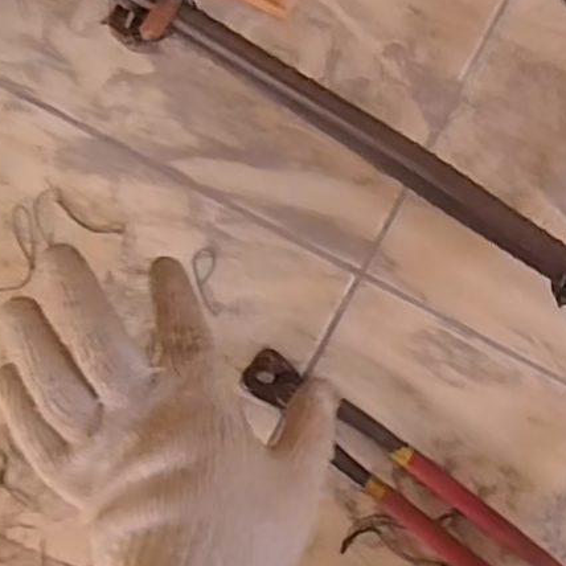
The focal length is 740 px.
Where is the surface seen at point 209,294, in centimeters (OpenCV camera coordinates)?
(-4.0, 0.7, 44.6)

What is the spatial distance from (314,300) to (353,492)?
0.393 feet

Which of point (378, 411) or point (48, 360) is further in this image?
point (378, 411)

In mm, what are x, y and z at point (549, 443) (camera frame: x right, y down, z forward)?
(162, 98, 428)

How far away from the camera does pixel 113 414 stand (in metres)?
0.358

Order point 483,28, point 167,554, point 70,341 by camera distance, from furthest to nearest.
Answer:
point 483,28 > point 70,341 > point 167,554

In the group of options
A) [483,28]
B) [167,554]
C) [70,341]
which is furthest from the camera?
[483,28]

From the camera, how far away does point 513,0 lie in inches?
16.30

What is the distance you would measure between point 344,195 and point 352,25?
98mm

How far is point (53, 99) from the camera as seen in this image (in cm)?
44.5

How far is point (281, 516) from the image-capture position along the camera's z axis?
0.345m

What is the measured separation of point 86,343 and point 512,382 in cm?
23.7

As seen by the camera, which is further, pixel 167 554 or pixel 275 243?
pixel 275 243

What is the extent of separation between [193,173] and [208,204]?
0.019 m

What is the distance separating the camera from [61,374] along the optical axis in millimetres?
366

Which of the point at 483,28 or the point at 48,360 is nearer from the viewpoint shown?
the point at 48,360

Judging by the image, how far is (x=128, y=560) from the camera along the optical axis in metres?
0.336

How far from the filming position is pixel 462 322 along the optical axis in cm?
43.0

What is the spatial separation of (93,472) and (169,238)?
0.467 ft

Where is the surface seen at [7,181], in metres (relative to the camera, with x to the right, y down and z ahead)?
(-0.150, -0.057, 0.448)

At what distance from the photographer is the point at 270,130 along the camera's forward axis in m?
0.432

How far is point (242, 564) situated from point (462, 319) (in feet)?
0.619

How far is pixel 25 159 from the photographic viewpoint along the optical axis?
448 millimetres
